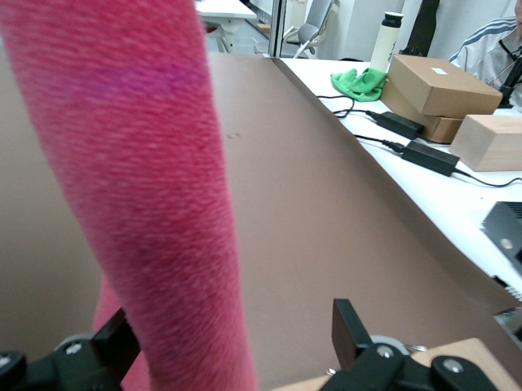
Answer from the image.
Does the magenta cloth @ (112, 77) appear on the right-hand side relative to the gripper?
No.
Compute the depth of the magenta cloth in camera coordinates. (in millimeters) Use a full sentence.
In camera coordinates, the magenta cloth has a depth of 84 mm.
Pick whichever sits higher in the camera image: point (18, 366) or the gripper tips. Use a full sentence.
In the camera image, the gripper tips appear higher than point (18, 366).
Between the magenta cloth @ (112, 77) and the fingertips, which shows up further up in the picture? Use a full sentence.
In the picture, the magenta cloth @ (112, 77) appears further up.
